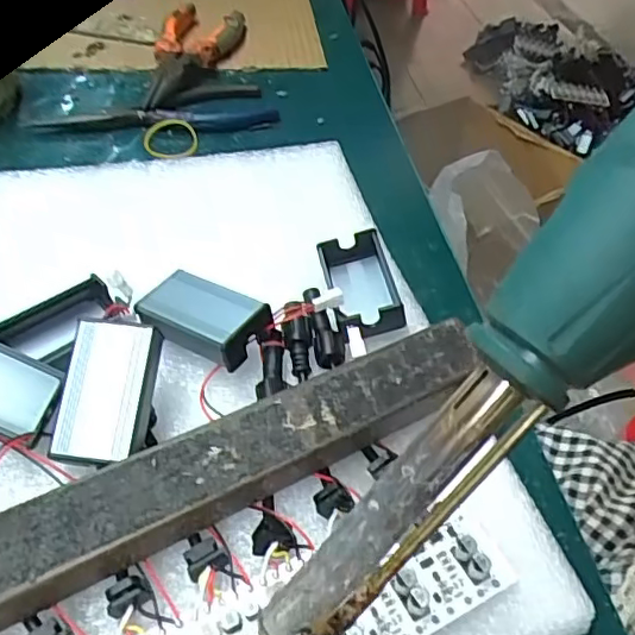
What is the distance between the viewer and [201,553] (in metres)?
0.210

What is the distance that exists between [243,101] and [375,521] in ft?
1.124

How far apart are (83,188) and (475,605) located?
0.272m

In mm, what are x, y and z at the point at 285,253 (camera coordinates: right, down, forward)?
(-19, -39, 402)

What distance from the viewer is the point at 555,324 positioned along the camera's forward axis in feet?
0.454

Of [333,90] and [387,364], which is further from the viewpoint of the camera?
[333,90]

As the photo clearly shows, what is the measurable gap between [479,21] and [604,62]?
50.6 centimetres

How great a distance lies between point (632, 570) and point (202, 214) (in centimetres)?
28.8

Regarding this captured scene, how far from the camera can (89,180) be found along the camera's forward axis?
1.128 ft

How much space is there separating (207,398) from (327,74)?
0.971 ft

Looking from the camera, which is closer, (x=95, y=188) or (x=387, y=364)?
(x=387, y=364)

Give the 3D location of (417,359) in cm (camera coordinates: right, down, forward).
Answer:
(4.0, 1.7, 26.1)

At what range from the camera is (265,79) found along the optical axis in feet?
1.511

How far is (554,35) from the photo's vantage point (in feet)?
6.483

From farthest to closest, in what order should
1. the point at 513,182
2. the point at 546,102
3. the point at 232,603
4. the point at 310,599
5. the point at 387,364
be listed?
the point at 546,102 → the point at 513,182 → the point at 387,364 → the point at 232,603 → the point at 310,599

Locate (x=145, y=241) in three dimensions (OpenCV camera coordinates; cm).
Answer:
(-9.9, -4.4, 38.3)

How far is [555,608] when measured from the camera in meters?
0.212

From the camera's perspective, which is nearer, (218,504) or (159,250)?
(218,504)

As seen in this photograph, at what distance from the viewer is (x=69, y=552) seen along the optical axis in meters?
0.193

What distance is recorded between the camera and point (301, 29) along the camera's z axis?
521 millimetres

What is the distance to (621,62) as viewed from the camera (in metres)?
1.976

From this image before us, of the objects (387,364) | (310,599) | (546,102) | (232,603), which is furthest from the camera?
(546,102)

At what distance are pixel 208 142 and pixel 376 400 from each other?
0.777 ft
